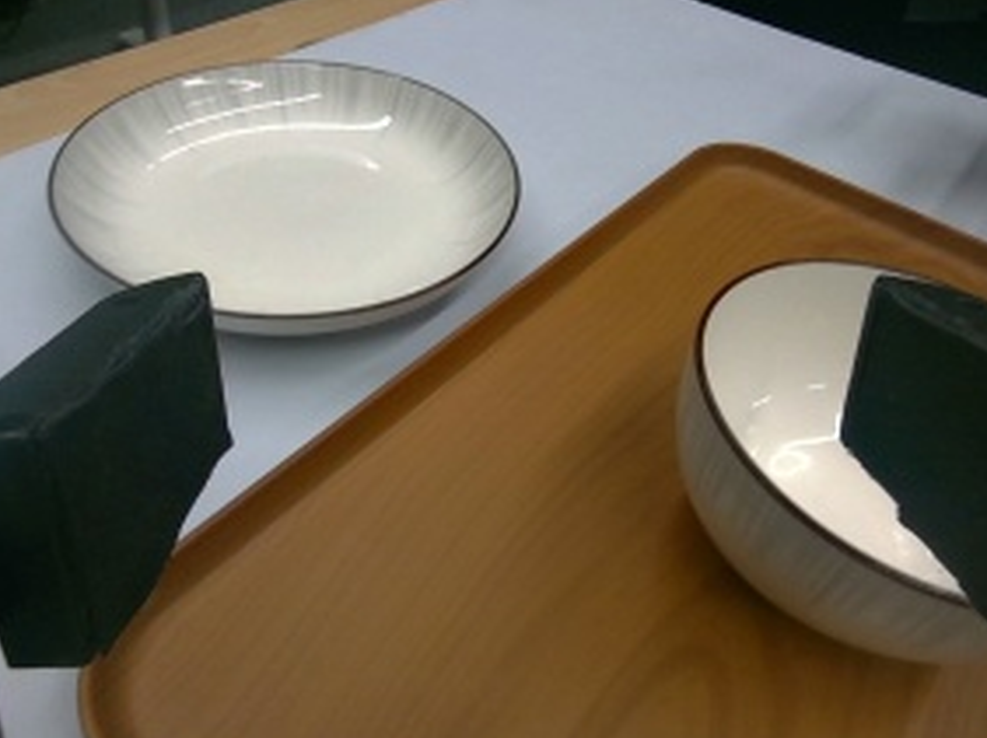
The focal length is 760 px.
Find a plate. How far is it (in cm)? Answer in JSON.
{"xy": [281, 190], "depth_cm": 33.6}
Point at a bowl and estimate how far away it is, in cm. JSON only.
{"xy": [810, 445], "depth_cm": 24.3}
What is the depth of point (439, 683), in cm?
19.4
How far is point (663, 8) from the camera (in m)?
0.548
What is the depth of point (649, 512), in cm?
23.9
